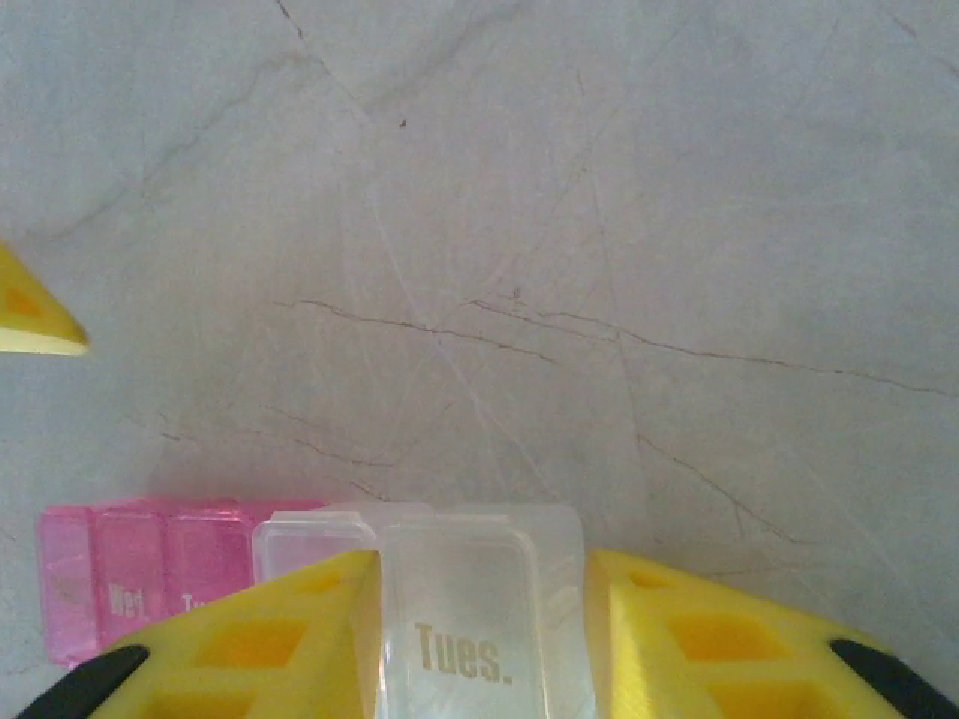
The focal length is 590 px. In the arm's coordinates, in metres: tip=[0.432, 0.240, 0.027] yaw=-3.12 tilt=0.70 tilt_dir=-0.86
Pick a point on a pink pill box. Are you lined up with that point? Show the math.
Pink pill box: at (131, 562)
Spot straight below the gripper: (481, 583)
Gap right in the image ~ -0.084 m
Gap up in the image ~ -0.005 m, after correcting for the viewing angle (in raw pixels, the point is above the landing spot)
Image right, in the arm's axes = (cos(yaw), sin(yaw)) = (cos(-3.12), sin(-3.12)) = (-1.000, -0.022)
Image up, in the arm's axes = (-sin(yaw), cos(yaw)) = (0.022, -1.000)
Move = gap right * image right + gap up * image up = -0.084 * (-1.000, -0.022) + (-0.005) * (0.022, -1.000) = (0.084, 0.007) m
New position = tip + move = (0.432, 0.240) + (0.084, 0.007) = (0.516, 0.247) m
Distance to move = sqrt(0.084**2 + 0.007**2) = 0.084 m
Lined up (within 0.02 m)? 0.084 >= 0.02, so no
